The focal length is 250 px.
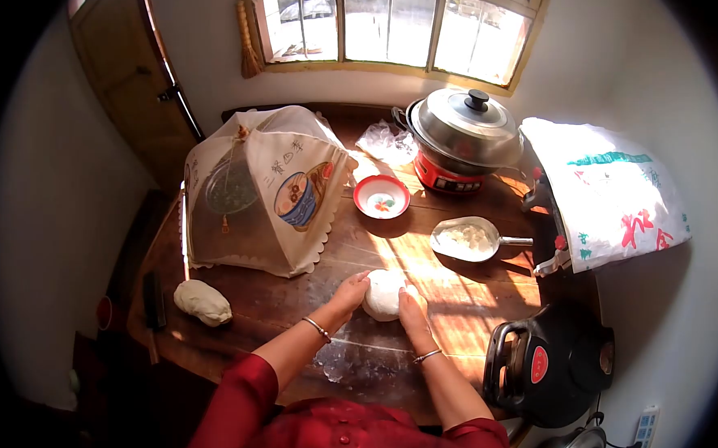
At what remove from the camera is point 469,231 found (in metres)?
0.65

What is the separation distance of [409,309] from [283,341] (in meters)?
0.25

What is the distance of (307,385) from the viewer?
466mm

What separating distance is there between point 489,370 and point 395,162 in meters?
0.65

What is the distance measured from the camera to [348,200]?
72.0 cm

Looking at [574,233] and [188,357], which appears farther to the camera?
[188,357]

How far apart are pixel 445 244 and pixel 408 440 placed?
51.6 cm

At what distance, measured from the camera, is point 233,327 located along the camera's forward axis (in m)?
0.52

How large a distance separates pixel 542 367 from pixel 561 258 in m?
0.27

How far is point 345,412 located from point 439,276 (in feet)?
1.34

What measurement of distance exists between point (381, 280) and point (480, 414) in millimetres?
352

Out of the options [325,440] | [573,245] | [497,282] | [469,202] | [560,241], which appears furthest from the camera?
[469,202]

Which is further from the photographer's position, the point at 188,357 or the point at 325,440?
the point at 188,357

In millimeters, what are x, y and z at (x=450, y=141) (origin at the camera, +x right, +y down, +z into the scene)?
(246, -229, 621)

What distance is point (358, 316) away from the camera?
0.55m

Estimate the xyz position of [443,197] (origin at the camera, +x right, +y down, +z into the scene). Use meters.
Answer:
(0.257, -0.081, 0.724)

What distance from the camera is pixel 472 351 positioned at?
498mm

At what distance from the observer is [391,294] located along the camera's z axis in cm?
52.0

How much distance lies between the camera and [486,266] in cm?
61.2

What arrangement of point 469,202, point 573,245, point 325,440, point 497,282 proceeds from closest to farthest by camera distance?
point 325,440 < point 573,245 < point 497,282 < point 469,202

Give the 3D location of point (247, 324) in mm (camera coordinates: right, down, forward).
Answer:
(-275, 242, 529)

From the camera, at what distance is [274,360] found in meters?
0.30
